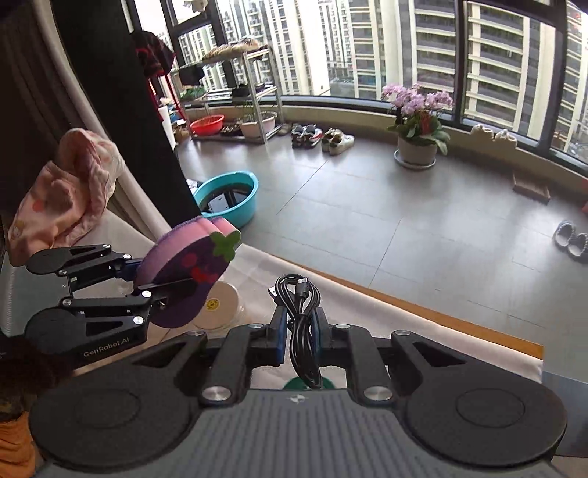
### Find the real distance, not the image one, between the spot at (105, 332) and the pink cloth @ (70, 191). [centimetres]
That's roughly 46.9 centimetres.

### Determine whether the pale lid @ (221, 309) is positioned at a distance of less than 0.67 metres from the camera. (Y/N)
Y.

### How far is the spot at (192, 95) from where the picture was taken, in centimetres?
About 208.0 centimetres from the camera.

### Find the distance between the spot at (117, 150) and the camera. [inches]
Close to 18.7 inches.

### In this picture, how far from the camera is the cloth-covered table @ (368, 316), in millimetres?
Looks like 408 millimetres.

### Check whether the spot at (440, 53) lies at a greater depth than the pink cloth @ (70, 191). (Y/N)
Y.

